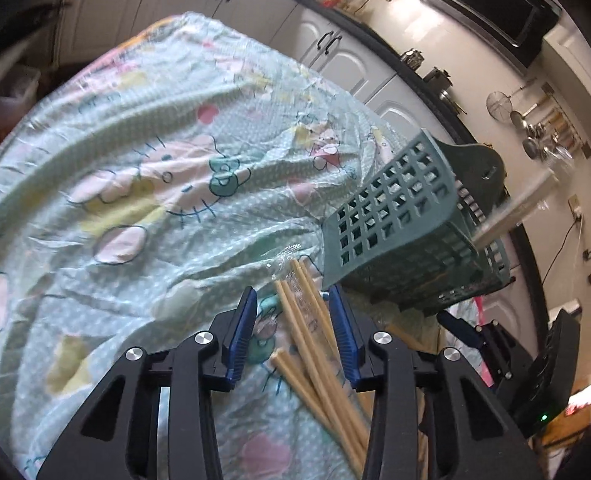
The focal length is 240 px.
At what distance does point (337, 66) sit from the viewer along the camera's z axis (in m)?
0.825

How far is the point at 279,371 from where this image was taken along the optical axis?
13.0 centimetres

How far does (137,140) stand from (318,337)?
195 mm

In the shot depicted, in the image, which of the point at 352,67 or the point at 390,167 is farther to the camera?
the point at 352,67

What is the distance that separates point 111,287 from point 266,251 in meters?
0.103

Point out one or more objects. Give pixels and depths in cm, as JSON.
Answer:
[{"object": "pale green cartoon-print cloth", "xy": [136, 177], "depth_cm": 12.7}]

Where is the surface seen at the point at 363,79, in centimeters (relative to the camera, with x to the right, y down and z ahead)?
(27.6, -63.8, 76.1)

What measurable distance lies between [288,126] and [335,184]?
88 mm

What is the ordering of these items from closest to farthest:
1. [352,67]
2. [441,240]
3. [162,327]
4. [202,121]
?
[162,327] → [441,240] → [202,121] → [352,67]

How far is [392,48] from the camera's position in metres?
0.871

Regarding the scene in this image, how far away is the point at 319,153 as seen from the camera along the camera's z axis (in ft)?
0.837

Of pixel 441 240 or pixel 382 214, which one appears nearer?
pixel 441 240

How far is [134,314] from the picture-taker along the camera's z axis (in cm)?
9.7

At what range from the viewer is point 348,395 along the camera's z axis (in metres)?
0.144

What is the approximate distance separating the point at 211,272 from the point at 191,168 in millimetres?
79

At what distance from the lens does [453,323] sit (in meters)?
0.186

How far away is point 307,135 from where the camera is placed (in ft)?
0.857

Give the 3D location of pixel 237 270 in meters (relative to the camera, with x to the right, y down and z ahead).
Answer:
(-0.035, 0.019, 0.142)
